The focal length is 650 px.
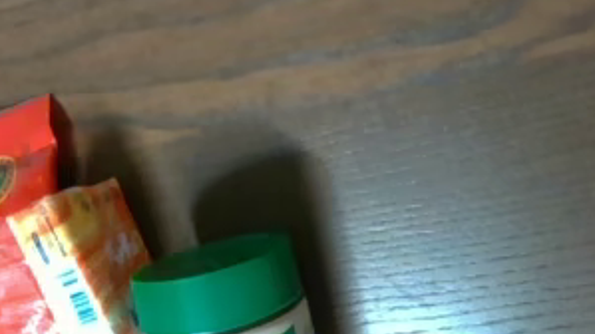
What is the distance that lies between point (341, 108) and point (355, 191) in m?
0.035

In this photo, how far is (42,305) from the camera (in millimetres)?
278

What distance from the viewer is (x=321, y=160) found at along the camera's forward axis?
27.4 centimetres

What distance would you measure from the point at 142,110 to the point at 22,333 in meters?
0.112

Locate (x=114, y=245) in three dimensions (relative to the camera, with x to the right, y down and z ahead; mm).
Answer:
(-79, 34, 281)

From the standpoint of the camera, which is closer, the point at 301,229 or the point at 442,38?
the point at 442,38

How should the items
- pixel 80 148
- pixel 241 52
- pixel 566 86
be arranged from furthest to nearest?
pixel 80 148 → pixel 241 52 → pixel 566 86

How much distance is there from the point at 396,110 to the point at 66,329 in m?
0.164

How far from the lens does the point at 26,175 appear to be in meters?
0.295

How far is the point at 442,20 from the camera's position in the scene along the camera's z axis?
0.816 ft

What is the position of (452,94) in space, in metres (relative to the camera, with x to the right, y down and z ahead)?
(0.061, -0.028, 0.252)

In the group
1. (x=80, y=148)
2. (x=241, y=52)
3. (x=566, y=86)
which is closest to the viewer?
(x=566, y=86)

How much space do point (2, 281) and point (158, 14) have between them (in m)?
0.135

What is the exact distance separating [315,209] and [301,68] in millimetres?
60

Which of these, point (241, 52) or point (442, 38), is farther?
point (241, 52)

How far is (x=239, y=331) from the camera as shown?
23.1 cm

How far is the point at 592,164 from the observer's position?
0.784ft

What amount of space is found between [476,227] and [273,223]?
0.087m

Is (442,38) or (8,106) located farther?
(8,106)

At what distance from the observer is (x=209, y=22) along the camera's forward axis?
280 millimetres

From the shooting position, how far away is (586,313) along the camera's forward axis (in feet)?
0.814

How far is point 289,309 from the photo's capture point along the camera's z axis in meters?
0.242

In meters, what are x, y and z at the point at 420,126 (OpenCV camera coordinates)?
(0.050, -0.016, 0.258)
